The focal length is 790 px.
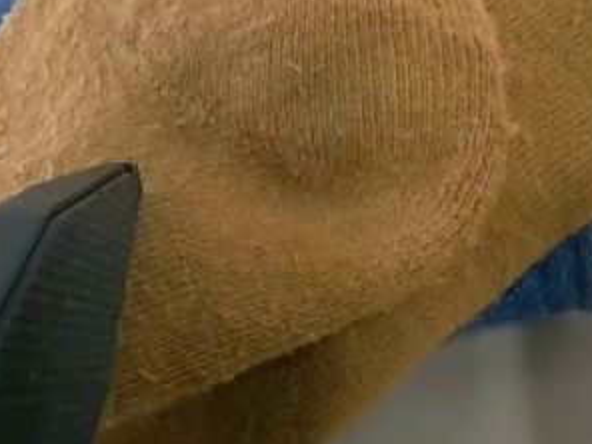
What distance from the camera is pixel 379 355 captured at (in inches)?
4.10

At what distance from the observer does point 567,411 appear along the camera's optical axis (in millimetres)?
111

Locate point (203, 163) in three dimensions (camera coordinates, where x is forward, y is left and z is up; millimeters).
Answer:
(106, 12, 8)

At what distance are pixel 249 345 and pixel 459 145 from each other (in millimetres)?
35

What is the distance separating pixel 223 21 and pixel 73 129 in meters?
0.026

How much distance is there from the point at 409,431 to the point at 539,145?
4.4cm

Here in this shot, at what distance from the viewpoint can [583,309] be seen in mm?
116

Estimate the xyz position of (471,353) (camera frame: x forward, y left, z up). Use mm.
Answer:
(118, -26, -19)

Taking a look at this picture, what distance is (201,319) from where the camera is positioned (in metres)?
0.097

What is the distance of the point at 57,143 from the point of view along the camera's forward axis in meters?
0.111

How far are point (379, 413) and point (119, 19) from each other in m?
0.068

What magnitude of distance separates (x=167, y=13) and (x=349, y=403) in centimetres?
5.9

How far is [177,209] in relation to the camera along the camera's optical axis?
4.04 inches

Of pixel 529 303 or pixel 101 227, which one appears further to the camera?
pixel 529 303

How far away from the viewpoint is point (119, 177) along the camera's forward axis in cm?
9.8

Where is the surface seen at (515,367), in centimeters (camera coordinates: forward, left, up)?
(11.6, -3.2, -2.1)

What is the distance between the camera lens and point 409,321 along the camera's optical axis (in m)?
0.104

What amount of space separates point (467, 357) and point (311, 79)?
4.8 centimetres

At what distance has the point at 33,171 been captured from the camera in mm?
110
